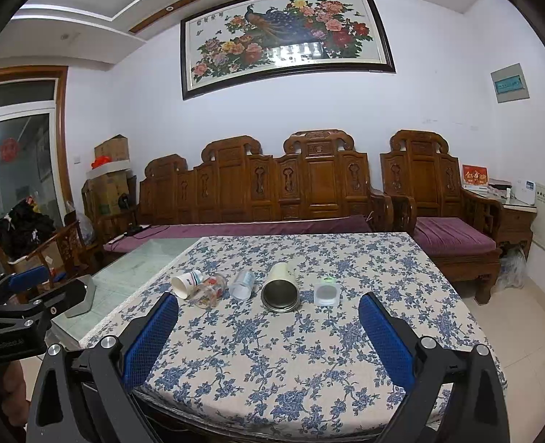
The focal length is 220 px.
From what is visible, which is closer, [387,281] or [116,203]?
[387,281]

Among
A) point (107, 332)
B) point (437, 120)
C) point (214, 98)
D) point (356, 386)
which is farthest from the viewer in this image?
point (214, 98)

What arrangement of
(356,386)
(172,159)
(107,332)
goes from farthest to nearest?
(172,159) → (107,332) → (356,386)

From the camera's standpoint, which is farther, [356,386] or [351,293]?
[351,293]

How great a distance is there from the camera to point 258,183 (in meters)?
1.693

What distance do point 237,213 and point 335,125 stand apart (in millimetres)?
1019

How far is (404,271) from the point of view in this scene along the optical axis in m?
0.592

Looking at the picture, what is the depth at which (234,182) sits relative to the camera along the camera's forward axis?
174.1 cm

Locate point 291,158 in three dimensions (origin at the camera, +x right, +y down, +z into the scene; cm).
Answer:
(14.2, -46.8, 161.7)

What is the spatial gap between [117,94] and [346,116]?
8.187 ft

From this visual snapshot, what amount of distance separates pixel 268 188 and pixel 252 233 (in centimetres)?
41.6

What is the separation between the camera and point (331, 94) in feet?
4.740

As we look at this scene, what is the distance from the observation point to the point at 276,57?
143.6cm

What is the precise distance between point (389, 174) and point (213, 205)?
139.6 cm

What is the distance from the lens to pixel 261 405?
26.5 cm

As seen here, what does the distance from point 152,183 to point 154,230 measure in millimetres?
514

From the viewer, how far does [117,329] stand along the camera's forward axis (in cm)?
43.9

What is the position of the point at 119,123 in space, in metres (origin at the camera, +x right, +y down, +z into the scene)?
(-1.749, -1.161, 1.940)

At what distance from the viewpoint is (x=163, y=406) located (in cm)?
28.5

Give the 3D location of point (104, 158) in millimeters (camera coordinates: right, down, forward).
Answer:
(-1682, -658, 1725)

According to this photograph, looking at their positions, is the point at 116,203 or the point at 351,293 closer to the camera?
the point at 351,293

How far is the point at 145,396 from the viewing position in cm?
29.7

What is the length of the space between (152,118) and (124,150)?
0.486 meters
